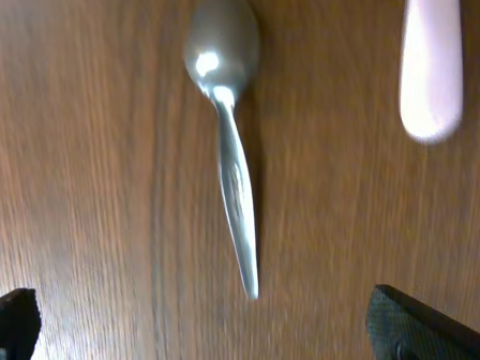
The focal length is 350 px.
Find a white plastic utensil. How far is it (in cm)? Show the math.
Pixel: (432, 92)
Edge pixels: (401, 66), (462, 66)
Span in pixels = 462 − 401 = 61 px
True span ≈ 2.3 cm
Distance from the camera = focal length × true span ÷ span in pixels = 350 × 2.3 ÷ 61 = 13.2 cm
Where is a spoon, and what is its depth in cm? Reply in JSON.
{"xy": [222, 46], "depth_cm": 12.8}
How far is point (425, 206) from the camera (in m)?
0.15
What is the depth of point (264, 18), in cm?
13.4
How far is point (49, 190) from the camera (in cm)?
15.3
